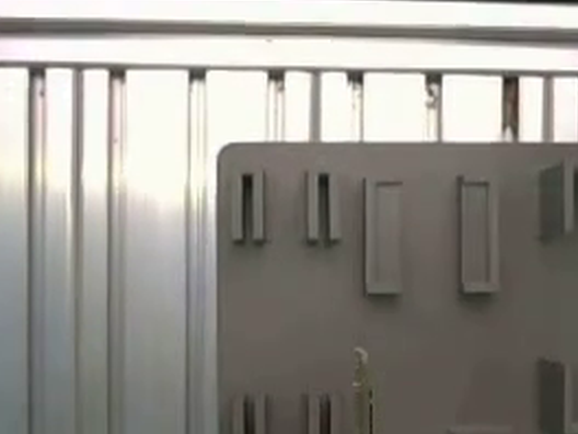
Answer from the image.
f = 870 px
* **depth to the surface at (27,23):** 45.0 centimeters
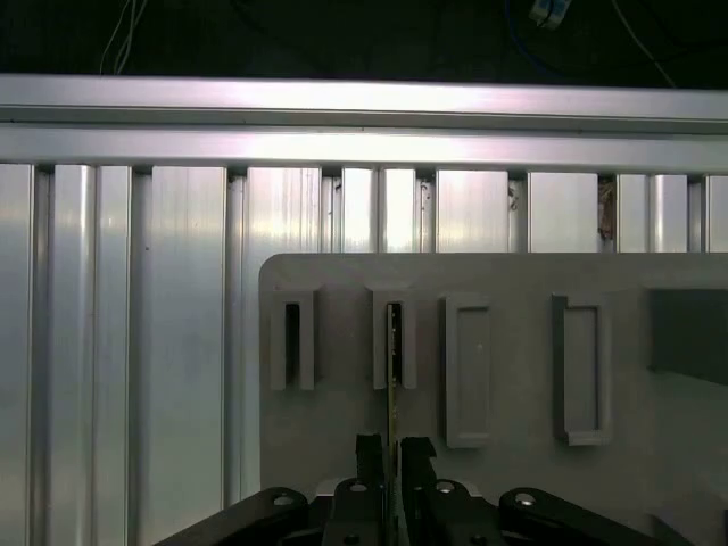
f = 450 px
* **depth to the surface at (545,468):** 18.3 centimeters
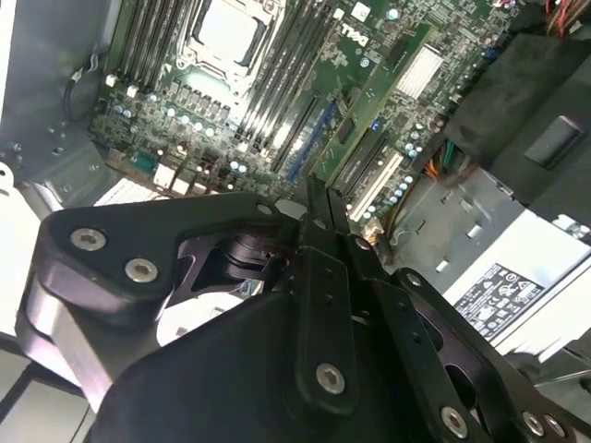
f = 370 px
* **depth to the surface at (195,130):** 37.0 centimeters
